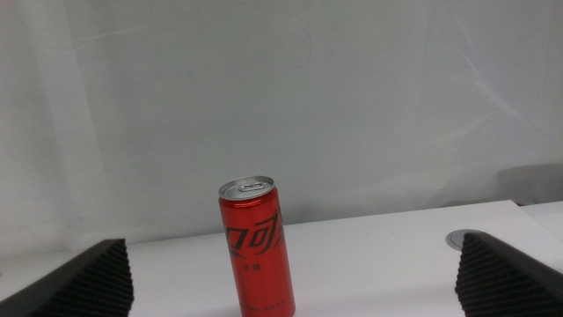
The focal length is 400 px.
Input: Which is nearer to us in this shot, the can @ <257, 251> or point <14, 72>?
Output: can @ <257, 251>
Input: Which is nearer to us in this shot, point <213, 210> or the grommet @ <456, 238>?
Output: grommet @ <456, 238>
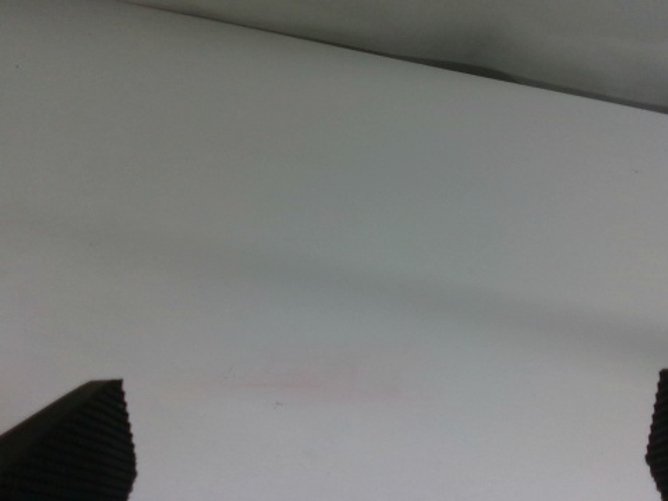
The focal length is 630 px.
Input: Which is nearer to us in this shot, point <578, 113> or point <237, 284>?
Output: point <237, 284>
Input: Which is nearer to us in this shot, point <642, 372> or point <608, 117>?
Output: point <642, 372>
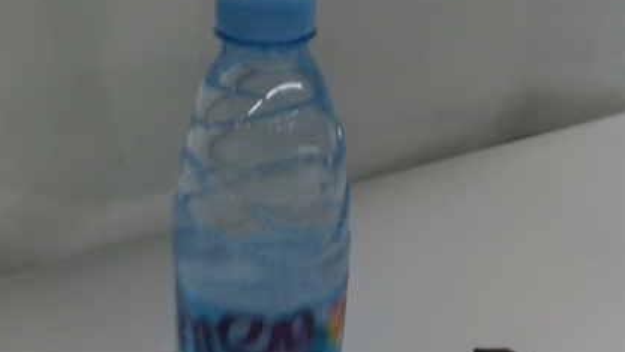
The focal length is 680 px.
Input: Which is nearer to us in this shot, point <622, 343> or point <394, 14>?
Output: point <622, 343>
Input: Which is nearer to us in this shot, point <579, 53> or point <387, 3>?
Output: point <387, 3>
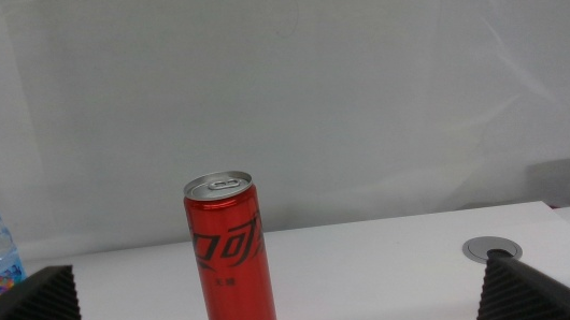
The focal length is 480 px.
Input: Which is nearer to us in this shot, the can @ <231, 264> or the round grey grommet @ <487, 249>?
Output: can
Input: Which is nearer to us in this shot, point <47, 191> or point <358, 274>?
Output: point <358, 274>
